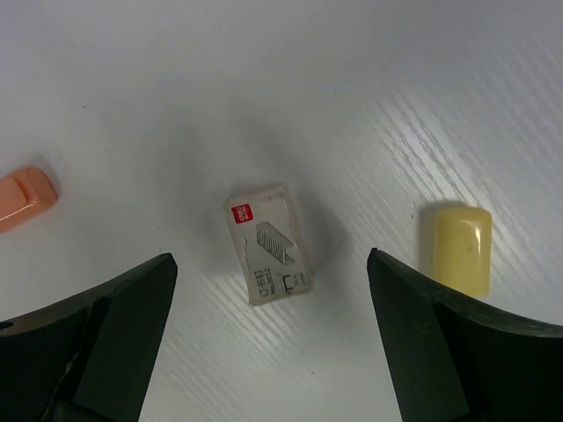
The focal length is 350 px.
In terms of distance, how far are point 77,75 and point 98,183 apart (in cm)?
5.3

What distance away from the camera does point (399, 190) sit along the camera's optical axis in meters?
0.16

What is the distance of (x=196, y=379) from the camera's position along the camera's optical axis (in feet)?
0.64

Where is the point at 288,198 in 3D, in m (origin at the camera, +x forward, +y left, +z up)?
(0.158, -0.002, 0.007)

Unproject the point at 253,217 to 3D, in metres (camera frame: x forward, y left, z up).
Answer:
(0.156, 0.013, -0.002)

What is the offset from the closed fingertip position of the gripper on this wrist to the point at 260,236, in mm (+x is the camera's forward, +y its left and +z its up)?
(9, 5, 9)

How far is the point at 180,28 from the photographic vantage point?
0.520 ft

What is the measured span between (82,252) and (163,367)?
77mm

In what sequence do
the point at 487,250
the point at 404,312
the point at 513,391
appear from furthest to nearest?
the point at 487,250
the point at 404,312
the point at 513,391

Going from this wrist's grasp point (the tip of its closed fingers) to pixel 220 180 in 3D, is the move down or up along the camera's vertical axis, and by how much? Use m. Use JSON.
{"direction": "up", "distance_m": 0.035}

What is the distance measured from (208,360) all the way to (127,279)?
0.10 metres

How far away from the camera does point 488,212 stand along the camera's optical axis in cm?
15.2

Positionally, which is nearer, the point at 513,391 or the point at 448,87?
the point at 513,391

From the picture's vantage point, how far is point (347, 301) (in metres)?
0.18

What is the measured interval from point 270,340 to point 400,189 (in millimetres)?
103

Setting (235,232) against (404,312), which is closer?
(404,312)

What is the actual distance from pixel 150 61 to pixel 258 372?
0.17 m

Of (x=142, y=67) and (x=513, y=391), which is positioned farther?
(x=142, y=67)

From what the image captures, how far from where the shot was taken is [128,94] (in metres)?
0.17

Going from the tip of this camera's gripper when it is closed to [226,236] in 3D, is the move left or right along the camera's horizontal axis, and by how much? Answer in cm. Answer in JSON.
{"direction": "left", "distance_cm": 2.3}

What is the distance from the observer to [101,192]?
0.18 meters

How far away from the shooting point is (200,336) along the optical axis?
18.8 centimetres

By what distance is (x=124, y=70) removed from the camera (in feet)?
0.54

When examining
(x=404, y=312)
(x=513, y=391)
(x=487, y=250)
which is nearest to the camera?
(x=513, y=391)

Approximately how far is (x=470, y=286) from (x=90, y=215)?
0.19 metres

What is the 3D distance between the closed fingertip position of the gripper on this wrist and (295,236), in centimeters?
1.6

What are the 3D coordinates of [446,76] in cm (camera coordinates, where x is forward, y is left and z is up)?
(15.2, -7.2, 6.0)
